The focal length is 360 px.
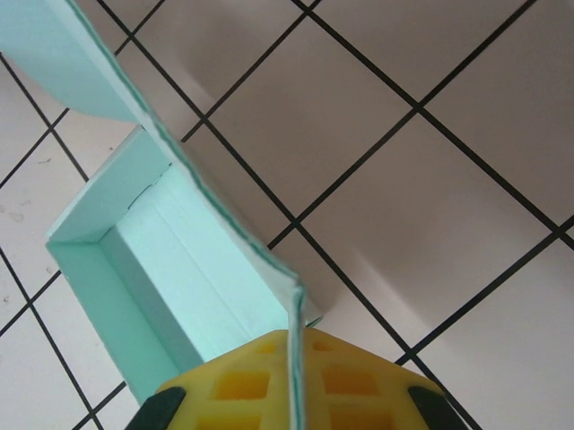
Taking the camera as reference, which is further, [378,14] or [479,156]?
[378,14]

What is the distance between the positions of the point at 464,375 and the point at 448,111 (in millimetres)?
147

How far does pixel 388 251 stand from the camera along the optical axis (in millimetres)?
205

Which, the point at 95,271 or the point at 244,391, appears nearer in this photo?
the point at 244,391

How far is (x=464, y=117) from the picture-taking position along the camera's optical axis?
0.200 metres

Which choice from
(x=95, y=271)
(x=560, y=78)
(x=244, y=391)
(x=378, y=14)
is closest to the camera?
(x=244, y=391)

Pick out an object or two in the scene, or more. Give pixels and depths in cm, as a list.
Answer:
- paper box (170, 269): 24.2 cm

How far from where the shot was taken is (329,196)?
21.8 cm

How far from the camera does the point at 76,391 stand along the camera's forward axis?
10.06 inches

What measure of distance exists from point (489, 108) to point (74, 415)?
1.117 ft

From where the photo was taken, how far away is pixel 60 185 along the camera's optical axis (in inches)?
11.00

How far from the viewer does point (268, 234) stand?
226mm

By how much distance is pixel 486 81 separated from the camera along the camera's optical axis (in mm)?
198

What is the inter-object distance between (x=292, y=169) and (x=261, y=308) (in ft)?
0.295

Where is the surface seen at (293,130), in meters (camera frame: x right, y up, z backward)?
(0.005, 0.057, -0.228)

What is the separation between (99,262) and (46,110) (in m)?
0.145

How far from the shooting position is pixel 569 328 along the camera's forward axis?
0.579ft

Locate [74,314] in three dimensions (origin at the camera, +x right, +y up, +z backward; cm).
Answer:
(-15.9, -7.2, -26.3)
